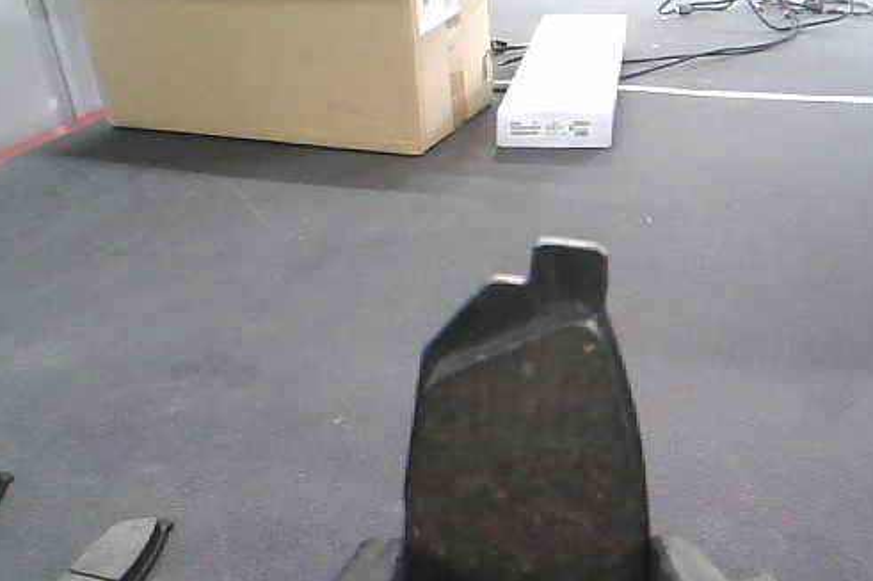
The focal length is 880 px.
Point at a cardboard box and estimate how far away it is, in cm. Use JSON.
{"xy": [351, 66], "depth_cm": 102.8}
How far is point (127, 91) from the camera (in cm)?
114.6
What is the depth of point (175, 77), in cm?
111.1
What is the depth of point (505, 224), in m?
0.89
